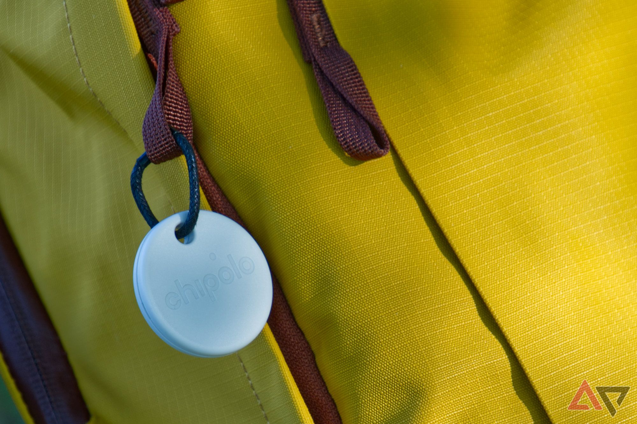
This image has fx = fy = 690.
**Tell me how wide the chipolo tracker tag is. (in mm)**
about 38 millimeters

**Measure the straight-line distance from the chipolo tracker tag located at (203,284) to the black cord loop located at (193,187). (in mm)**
about 25 millimeters

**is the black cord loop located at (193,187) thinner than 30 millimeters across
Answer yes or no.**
yes

